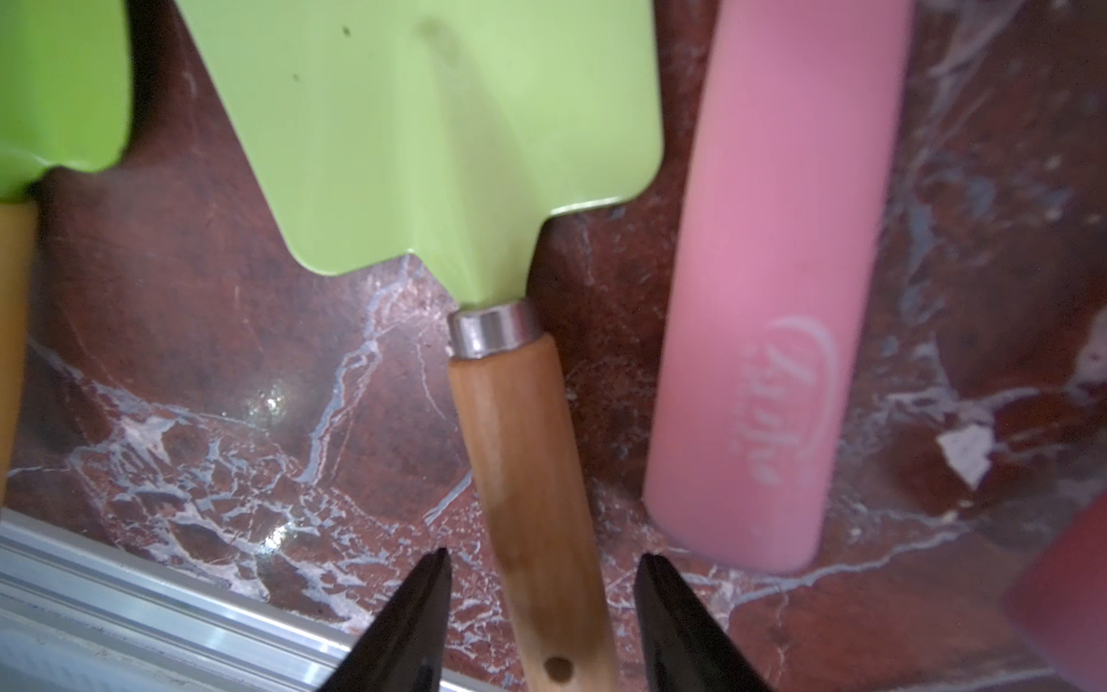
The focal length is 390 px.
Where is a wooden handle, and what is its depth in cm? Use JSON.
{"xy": [527, 454], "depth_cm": 7.5}
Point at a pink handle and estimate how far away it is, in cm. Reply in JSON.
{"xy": [767, 299], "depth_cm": 4.8}
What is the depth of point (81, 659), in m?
0.194
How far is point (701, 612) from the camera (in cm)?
7.2
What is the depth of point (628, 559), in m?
0.114
